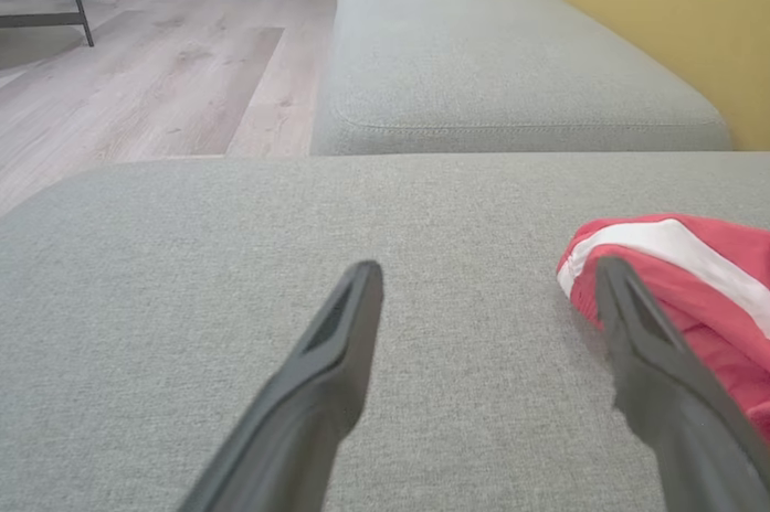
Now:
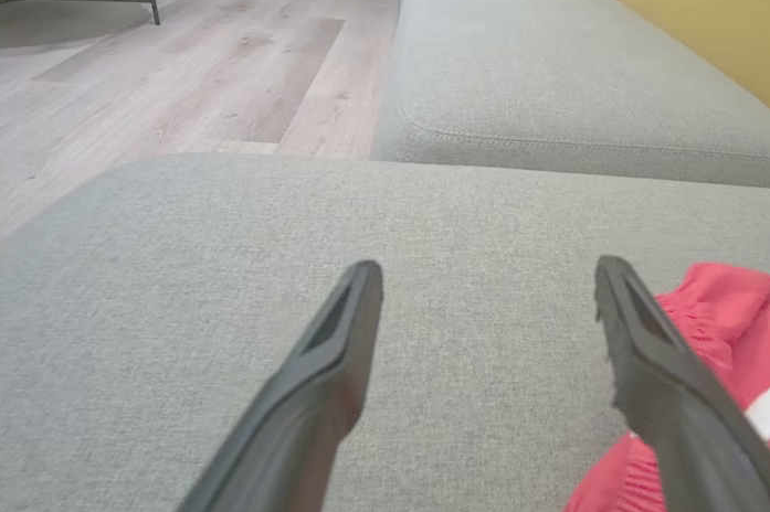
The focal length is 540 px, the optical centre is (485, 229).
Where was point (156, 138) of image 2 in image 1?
[99, 159]
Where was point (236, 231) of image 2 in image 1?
[173, 226]
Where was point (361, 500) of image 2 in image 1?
hidden
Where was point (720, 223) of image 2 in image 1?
[620, 183]
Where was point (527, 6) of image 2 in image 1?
[456, 0]
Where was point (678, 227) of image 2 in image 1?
[581, 190]
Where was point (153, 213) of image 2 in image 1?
[93, 218]
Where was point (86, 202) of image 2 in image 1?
[28, 215]
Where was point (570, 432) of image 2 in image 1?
[472, 362]
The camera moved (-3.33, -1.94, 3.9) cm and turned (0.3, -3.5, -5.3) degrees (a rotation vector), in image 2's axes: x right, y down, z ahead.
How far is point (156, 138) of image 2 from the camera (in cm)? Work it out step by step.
Match in image 1: (99, 159)
Lens distortion: too large to triangulate
Depth by eye ≈ 122.2 cm
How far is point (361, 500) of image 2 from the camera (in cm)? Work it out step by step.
Match in image 1: hidden, so can't triangulate
Depth by eye ≈ 20.2 cm
